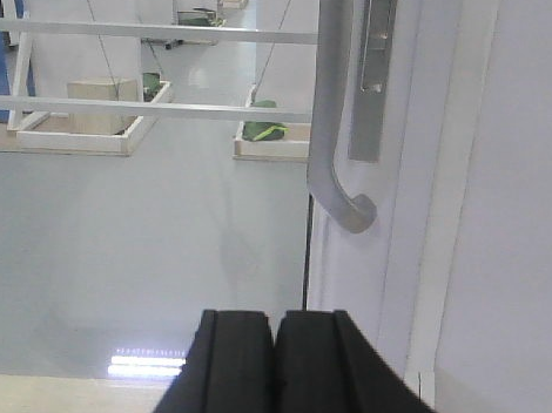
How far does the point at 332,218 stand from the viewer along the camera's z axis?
49.5 cm

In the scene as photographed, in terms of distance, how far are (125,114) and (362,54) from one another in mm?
211

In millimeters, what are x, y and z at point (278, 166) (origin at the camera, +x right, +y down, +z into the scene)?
(2, -38, 540)

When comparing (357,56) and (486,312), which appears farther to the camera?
(486,312)

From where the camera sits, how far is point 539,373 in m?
0.61

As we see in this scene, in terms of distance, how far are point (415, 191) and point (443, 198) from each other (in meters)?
0.03

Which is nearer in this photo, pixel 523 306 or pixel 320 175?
pixel 320 175

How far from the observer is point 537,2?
1.507 feet

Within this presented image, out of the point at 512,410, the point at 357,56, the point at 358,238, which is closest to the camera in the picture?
the point at 357,56

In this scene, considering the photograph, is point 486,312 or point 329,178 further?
point 486,312

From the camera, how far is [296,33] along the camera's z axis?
481mm

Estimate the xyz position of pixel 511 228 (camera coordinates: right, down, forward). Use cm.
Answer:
(21.7, 2.0, 54.5)

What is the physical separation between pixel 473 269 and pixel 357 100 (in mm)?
209

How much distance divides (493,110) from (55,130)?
14.99 inches

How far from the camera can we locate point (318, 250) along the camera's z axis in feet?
1.84

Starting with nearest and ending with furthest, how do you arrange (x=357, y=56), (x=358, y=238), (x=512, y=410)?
(x=357, y=56) < (x=358, y=238) < (x=512, y=410)

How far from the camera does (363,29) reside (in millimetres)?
461

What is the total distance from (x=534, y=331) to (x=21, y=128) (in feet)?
1.73

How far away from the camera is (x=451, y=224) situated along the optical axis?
0.55 m

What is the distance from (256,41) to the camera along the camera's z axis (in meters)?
0.49

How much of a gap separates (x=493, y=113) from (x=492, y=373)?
28.1 cm

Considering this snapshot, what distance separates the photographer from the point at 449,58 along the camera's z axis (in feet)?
1.56

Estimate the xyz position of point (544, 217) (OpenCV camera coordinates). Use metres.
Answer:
(0.245, 0.010, 0.541)
